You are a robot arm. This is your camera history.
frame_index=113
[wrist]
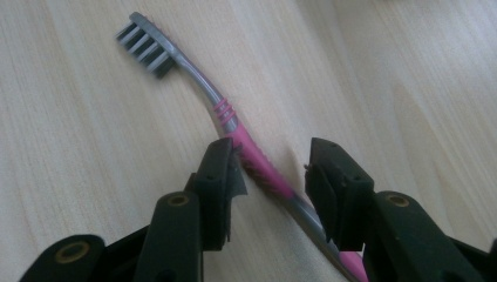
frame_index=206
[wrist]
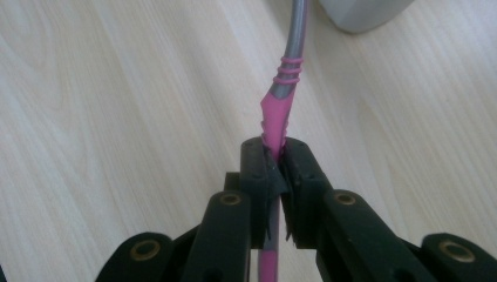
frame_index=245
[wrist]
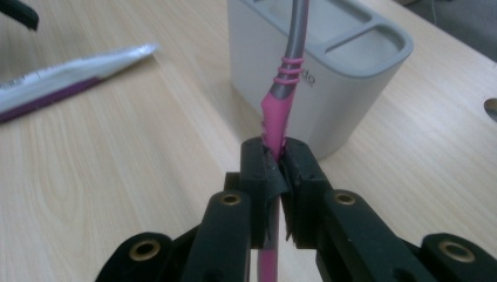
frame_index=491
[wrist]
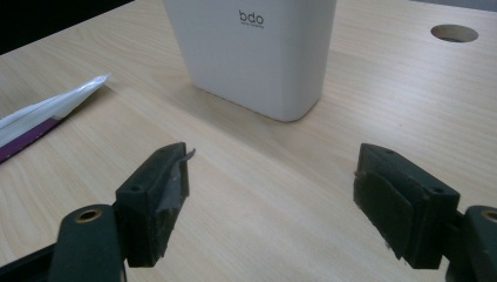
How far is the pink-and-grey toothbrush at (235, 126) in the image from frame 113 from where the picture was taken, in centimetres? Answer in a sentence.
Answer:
The camera is 12.0 cm from the pink-and-grey toothbrush at (235, 126) in the image from frame 113.
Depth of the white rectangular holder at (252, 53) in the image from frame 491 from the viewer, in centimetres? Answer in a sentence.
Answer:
The camera is 20.1 cm from the white rectangular holder at (252, 53) in the image from frame 491.
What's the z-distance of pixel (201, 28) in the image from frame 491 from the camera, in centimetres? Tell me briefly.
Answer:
Looks like 21.8 cm.
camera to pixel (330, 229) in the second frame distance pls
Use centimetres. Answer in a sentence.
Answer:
The camera is 6.6 cm from pixel (330, 229) in the second frame.
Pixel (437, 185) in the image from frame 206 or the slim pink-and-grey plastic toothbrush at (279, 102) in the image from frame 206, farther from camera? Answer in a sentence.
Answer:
Pixel (437, 185) in the image from frame 206 is the farther one.
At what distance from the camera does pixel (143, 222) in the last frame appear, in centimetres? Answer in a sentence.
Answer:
That's 6.6 cm.
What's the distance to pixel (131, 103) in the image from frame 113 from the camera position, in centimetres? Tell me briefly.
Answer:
Roughly 11.9 cm from the viewpoint.
